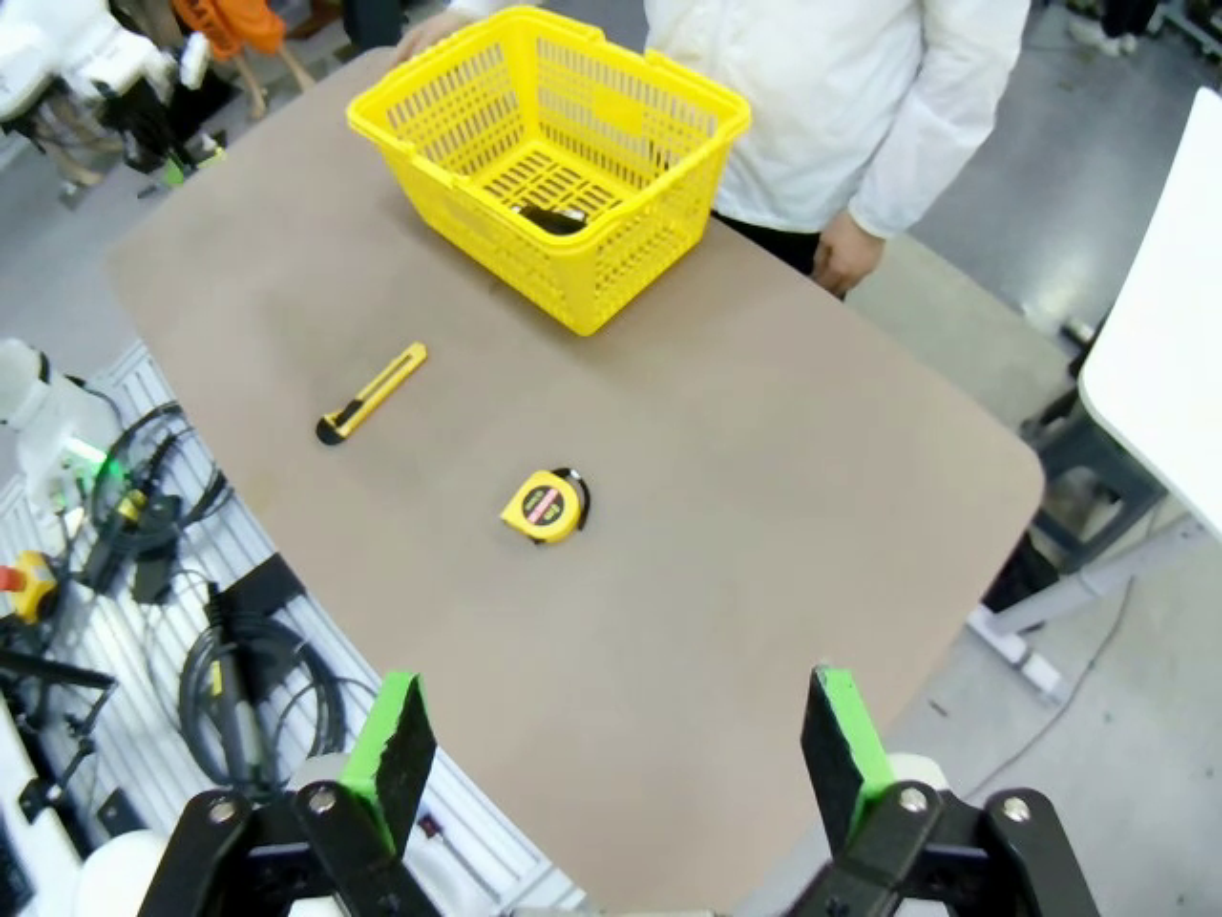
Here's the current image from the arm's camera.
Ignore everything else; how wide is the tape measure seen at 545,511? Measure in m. 0.073 meters.
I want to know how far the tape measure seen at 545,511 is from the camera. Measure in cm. 61.0 centimeters.
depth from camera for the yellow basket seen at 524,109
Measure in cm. 77.4 centimeters.
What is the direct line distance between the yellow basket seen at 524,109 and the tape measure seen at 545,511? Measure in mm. 513 millimeters.
